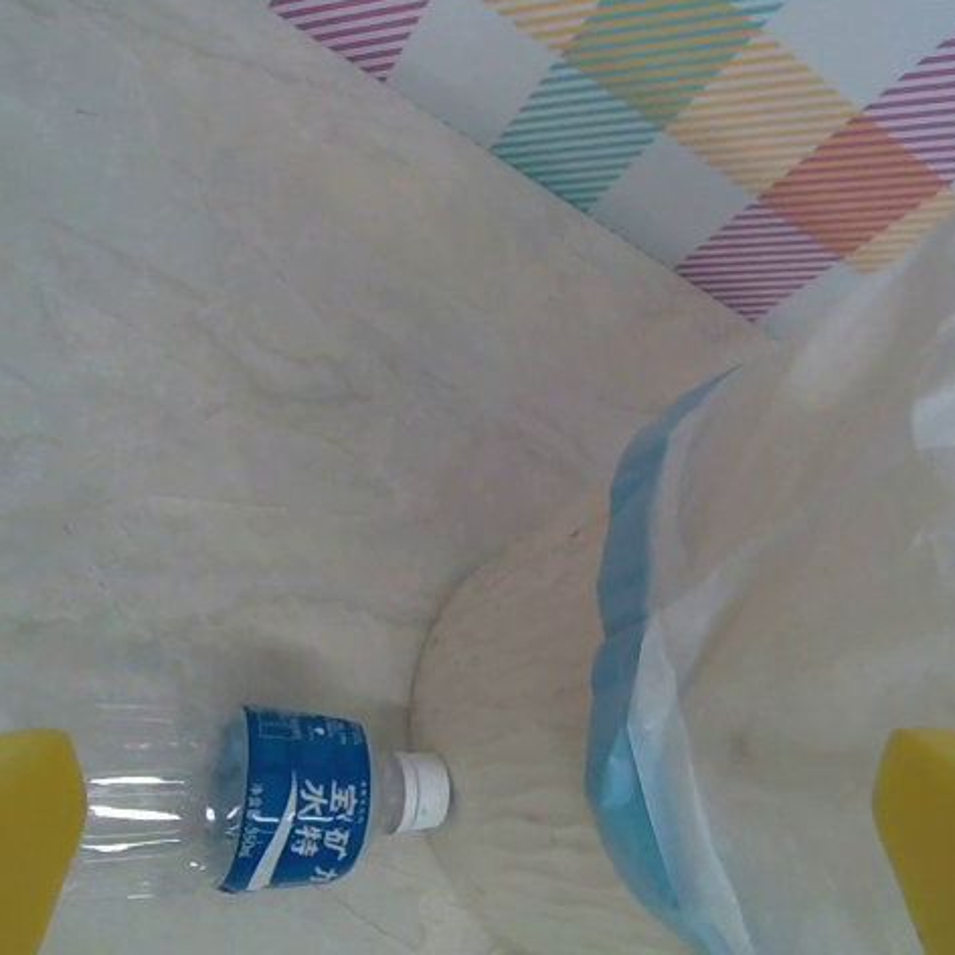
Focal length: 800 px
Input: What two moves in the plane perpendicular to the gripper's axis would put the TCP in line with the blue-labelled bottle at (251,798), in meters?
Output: left: 0.076 m, then down: 0.148 m
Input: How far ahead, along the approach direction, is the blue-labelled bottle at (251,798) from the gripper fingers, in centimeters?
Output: 12.8 cm
